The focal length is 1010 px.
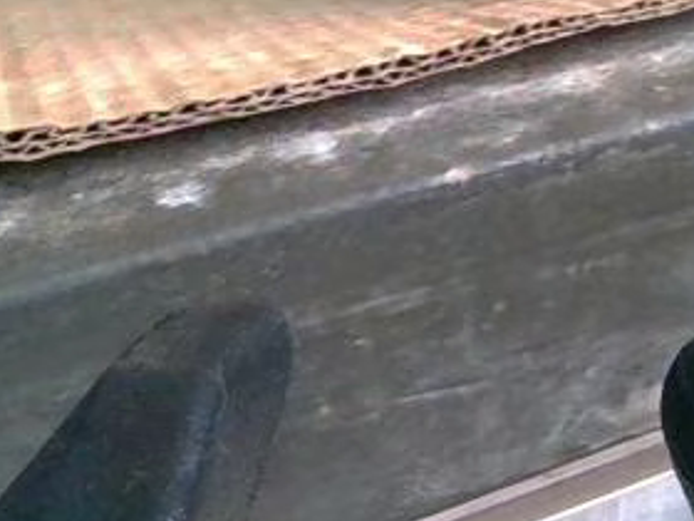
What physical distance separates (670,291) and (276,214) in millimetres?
84

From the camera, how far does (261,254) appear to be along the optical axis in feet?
0.541

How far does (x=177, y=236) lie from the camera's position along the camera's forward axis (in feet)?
0.529

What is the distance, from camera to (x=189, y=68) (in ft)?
0.644

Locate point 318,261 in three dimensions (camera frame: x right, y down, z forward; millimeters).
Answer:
(-5, 0, 169)

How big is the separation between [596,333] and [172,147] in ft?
0.292

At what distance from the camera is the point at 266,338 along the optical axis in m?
0.096

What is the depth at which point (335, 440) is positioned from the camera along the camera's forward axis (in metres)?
0.190

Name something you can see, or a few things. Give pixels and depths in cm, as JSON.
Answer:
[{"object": "cardboard mat", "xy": [231, 1], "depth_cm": 24.9}]

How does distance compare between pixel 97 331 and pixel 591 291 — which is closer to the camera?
pixel 97 331

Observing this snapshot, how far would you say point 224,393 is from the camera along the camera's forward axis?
80 mm

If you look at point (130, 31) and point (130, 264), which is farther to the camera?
point (130, 31)

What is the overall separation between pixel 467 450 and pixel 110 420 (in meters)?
0.138

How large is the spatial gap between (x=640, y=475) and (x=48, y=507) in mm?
185

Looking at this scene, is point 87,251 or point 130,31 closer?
point 87,251

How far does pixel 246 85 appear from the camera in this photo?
0.597 feet

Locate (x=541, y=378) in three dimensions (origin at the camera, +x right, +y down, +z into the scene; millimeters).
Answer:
(39, 24, 199)

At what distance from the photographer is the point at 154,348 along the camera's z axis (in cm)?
8.6
